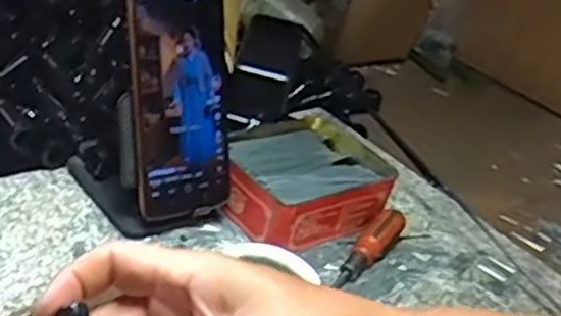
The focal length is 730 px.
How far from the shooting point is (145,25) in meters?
0.51

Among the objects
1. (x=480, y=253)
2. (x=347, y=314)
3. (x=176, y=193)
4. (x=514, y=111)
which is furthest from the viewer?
(x=514, y=111)

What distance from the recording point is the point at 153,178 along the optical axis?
0.53 meters

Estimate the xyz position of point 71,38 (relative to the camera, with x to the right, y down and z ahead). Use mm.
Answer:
(-184, -107, 643)

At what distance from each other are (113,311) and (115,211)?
0.26m

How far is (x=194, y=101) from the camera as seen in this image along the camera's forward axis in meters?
0.54

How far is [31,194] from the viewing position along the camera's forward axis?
554 mm

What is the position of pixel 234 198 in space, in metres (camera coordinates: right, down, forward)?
(-0.037, 0.031, 0.577)

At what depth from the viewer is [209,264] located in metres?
0.28

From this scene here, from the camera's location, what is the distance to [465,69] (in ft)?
3.41

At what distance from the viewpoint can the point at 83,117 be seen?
60.7 centimetres

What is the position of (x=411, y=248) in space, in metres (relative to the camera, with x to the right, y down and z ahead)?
(0.101, 0.073, 0.616)

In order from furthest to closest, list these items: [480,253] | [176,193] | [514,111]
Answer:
[514,111] > [480,253] > [176,193]

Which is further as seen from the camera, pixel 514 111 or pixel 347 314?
pixel 514 111

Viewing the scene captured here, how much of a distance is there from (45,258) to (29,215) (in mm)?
52

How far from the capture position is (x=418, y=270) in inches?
23.30

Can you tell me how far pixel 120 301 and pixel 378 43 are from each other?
76.4 centimetres

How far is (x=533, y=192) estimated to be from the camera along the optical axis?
31.20 inches

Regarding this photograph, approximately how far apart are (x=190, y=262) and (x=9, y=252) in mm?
264

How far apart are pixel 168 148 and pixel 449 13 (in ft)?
1.94

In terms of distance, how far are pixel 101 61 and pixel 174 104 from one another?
0.457ft

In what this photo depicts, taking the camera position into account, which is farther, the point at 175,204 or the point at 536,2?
the point at 536,2

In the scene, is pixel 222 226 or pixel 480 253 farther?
pixel 480 253
